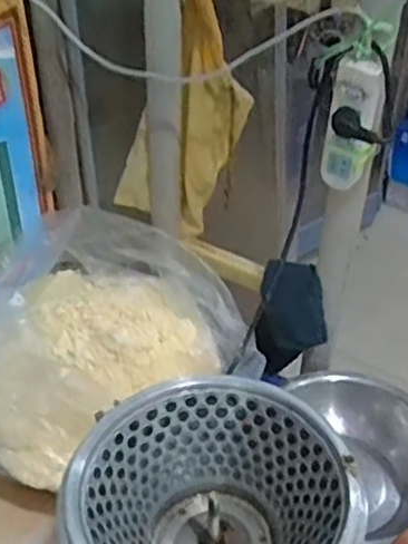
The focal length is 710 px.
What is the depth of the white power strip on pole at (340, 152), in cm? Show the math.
Endpoints: (365, 60), (342, 190)
Physical span ≈ 16.9 cm
Span in pixels = √((365 - 342)² + (190 - 60)²) = 132 px
Depth = focal length × physical span / span in pixels = 710 × 16.9 / 132 = 90.9 cm
